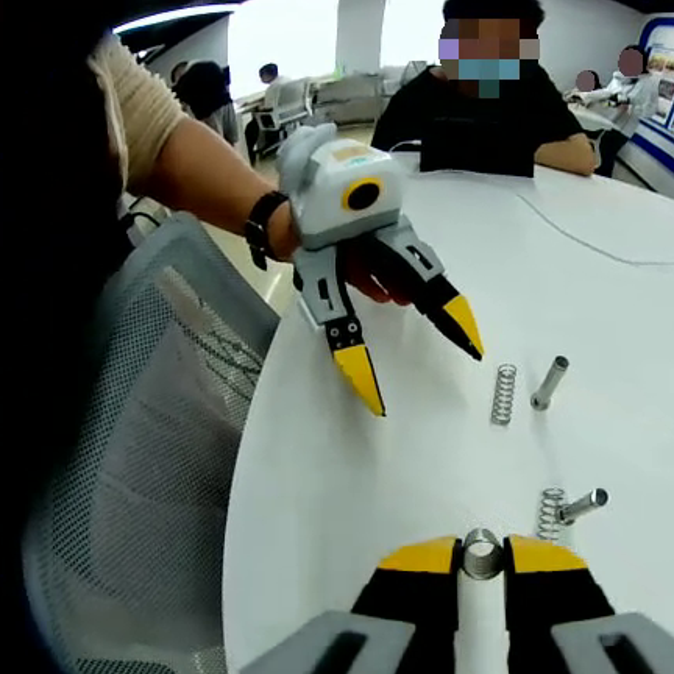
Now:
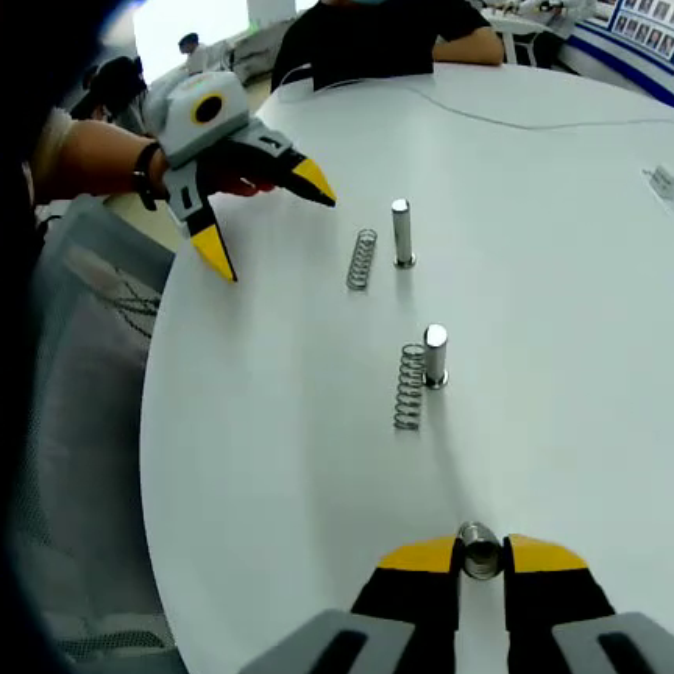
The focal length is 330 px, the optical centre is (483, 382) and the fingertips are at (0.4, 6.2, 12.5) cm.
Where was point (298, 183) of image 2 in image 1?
[445, 320]
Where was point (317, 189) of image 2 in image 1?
[466, 337]
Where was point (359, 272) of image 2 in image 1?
[503, 407]
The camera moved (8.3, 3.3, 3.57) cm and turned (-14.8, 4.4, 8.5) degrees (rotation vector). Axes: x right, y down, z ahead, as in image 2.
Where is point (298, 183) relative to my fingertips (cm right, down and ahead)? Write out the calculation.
In image 1: (445, 320)
Lens distortion: too large to triangulate
Depth by eye ≈ 18.5 cm
Right of the camera ≈ -13.8 cm
Down from the camera ≈ -14.9 cm
From the fingertips = (right, down, depth) − fingertips = (-13.8, -14.9, 18.5) − (0.4, 6.2, 12.5) = (-14.2, -21.1, 6.0) cm
Between the fingers? no
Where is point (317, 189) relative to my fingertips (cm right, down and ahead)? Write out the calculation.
In image 1: (466, 337)
Lens distortion: too large to triangulate
Depth by eye ≈ 18.9 cm
Right of the camera ≈ -12.1 cm
Down from the camera ≈ -14.2 cm
From the fingertips = (right, down, depth) − fingertips = (-12.1, -14.2, 18.9) − (0.4, 6.2, 12.5) = (-12.5, -20.4, 6.4) cm
Between the fingers? no
